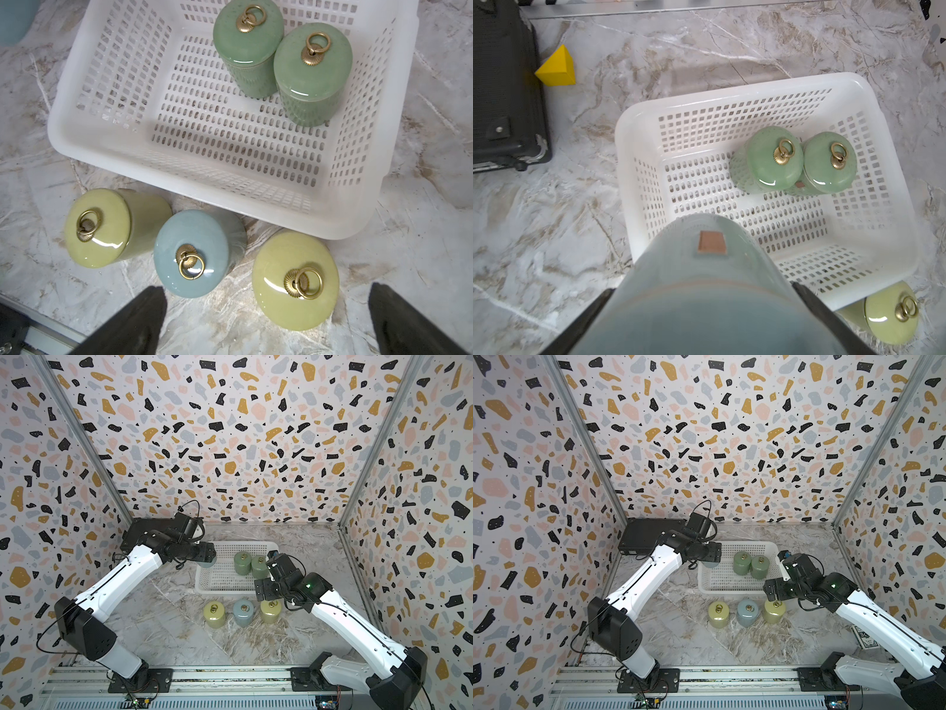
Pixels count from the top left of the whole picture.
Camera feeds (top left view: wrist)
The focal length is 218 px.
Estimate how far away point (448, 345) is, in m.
0.06
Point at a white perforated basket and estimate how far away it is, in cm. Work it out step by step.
Position in the image: (62, 121)
Opposite edges: (79, 25), (400, 117)
Apparent span = √((400 − 79)² + (117 − 25)²) = 334 px
True span ≈ 35.3 cm
Distance = focal length × true span ÷ apparent span = 218 × 35.3 ÷ 334 = 23.0 cm
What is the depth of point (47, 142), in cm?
36.3
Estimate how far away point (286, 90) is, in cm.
22.1
